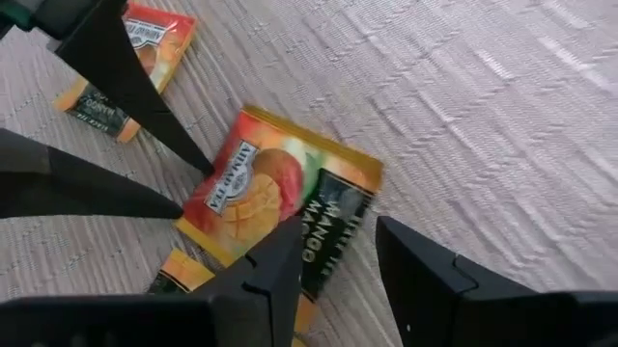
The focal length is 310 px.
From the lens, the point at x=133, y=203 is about 0.13 metres away.
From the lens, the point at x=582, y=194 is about 0.11 metres away.
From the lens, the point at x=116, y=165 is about 0.16 metres away.
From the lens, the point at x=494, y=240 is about 0.11 metres away.
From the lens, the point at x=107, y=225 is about 0.15 metres away.
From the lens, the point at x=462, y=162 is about 0.12 metres away.
